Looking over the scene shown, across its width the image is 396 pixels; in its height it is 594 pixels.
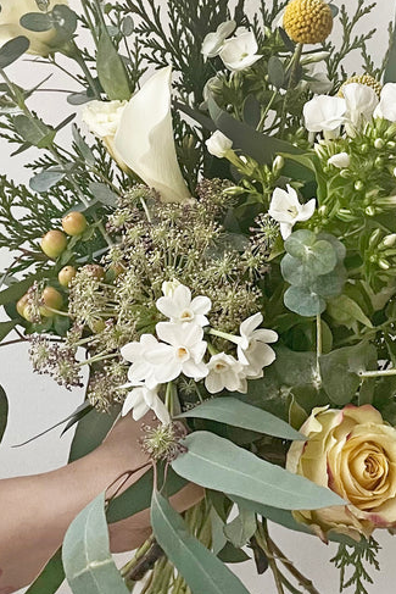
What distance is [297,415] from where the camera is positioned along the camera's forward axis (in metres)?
0.76

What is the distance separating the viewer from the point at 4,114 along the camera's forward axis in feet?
2.92

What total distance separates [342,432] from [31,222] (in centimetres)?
32

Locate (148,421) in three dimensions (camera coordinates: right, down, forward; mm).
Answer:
(-36, 91, 842)

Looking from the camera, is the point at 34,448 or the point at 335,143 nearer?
the point at 335,143

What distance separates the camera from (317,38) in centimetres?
78

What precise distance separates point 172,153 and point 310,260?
0.13 m

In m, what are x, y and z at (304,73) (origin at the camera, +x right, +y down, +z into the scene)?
(0.08, -0.16, 0.79)

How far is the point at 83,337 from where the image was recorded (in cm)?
77

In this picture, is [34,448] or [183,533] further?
[34,448]

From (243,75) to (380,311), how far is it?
0.20 m

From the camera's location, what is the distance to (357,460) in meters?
0.70

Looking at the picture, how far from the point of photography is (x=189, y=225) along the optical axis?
72cm

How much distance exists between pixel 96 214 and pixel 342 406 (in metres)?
0.23

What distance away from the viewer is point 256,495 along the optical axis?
0.67 metres

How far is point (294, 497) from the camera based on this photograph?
656 mm

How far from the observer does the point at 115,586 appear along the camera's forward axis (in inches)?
26.8

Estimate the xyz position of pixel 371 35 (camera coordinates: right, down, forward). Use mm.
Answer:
(139, -211, 864)

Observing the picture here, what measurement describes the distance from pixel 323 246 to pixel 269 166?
81 millimetres

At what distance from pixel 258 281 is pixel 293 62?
15 centimetres
